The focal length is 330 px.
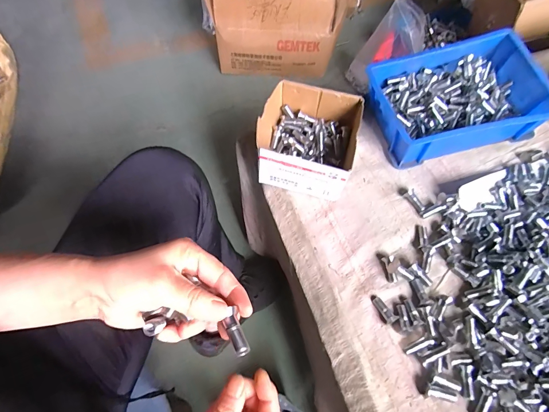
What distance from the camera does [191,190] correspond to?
1.333ft

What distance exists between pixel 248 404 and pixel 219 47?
99.5 centimetres

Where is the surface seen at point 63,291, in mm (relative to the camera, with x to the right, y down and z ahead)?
(-159, 64, 245)

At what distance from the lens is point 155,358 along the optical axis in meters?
0.664

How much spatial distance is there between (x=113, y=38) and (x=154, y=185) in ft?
4.325

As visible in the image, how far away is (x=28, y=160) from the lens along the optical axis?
2.954 ft

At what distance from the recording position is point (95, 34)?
1.330 meters

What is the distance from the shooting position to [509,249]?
0.444m

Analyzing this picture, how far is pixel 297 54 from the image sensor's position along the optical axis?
1008mm

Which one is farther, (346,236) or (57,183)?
(57,183)

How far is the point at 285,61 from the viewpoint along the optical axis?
1028mm

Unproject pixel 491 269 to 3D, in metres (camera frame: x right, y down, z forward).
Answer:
(0.287, 0.084, 0.432)

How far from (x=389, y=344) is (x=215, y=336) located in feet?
1.118

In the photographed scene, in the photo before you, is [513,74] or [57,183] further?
[57,183]

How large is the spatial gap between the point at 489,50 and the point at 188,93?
0.811 metres

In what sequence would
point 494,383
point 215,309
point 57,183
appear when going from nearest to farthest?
point 215,309
point 494,383
point 57,183

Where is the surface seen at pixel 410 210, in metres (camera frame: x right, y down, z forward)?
(0.209, 0.008, 0.503)

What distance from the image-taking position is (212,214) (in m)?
0.462

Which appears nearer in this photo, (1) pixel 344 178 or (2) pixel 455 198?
(1) pixel 344 178

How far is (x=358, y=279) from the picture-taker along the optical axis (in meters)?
0.451

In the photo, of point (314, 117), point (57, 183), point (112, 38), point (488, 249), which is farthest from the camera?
point (112, 38)

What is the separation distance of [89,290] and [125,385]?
257mm

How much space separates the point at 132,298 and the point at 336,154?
1.257 feet
